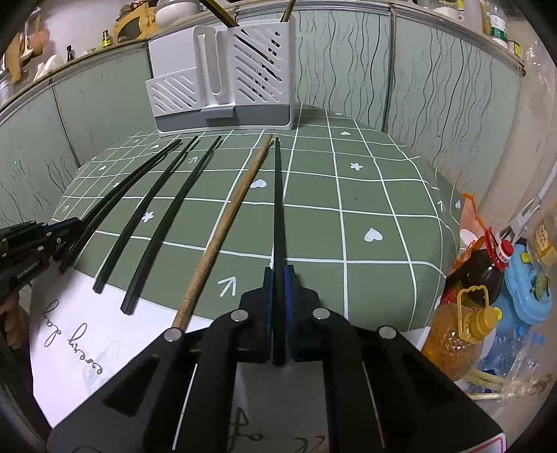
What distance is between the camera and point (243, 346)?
6.6 cm

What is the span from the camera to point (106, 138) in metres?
0.576

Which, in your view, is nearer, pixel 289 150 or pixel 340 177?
pixel 340 177

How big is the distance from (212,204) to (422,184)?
0.687 ft

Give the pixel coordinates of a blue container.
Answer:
[527,295]

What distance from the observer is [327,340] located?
0.223 ft

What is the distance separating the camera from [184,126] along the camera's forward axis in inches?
12.11

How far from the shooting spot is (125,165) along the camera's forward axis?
10.22 inches

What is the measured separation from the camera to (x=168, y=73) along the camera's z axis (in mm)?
253

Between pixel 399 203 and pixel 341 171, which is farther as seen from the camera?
pixel 341 171

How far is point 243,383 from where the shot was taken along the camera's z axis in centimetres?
8.4

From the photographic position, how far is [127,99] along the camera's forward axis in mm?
594

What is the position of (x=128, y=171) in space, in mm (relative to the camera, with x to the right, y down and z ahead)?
(-208, -73, 243)

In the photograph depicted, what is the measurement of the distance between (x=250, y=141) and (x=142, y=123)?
77.0 cm

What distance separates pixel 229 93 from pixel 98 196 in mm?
234

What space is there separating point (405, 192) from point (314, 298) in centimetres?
15.1

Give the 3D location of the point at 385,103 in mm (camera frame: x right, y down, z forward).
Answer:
(297, -324, 458)

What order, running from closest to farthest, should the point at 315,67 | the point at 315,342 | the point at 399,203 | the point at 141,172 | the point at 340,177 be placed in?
the point at 315,342, the point at 399,203, the point at 340,177, the point at 141,172, the point at 315,67

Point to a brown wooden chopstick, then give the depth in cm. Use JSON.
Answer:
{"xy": [226, 223], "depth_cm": 16.1}
